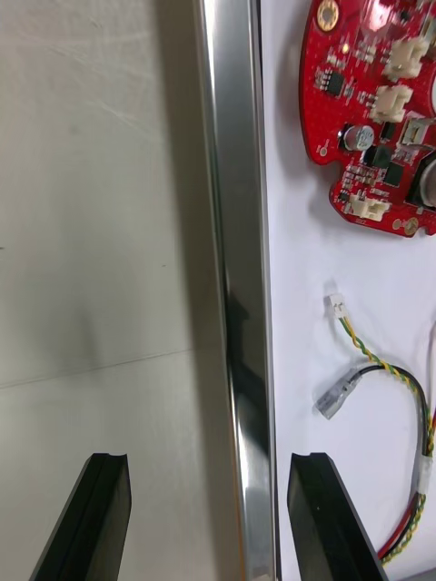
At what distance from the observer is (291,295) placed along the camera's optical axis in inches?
5.06

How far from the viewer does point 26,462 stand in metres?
0.126

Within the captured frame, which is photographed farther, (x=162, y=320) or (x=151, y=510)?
(x=151, y=510)

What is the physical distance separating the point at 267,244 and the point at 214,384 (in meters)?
0.056

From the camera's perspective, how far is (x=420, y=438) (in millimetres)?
170

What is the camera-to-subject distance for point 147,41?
0.094 metres

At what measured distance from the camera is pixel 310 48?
94mm

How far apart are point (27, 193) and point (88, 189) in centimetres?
1.6

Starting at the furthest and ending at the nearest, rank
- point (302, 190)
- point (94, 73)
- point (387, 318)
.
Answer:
point (387, 318)
point (302, 190)
point (94, 73)

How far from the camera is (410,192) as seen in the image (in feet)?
0.377

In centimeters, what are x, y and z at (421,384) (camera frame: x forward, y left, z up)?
(15.9, -9.5, -4.2)

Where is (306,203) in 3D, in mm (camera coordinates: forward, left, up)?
(119, -32, 29)

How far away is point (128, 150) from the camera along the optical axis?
102mm

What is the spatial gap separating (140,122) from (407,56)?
7.5 cm

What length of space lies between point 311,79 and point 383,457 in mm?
164

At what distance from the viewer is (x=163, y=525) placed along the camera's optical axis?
152 millimetres

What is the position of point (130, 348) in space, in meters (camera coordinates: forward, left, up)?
(0.122, 0.027, -0.020)

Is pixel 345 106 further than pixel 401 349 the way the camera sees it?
No

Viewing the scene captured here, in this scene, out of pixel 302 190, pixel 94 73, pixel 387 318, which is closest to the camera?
pixel 94 73

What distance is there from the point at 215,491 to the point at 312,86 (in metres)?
0.154

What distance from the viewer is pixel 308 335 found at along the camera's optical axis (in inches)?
5.35

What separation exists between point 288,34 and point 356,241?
0.225ft

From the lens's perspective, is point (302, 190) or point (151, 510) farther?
point (151, 510)
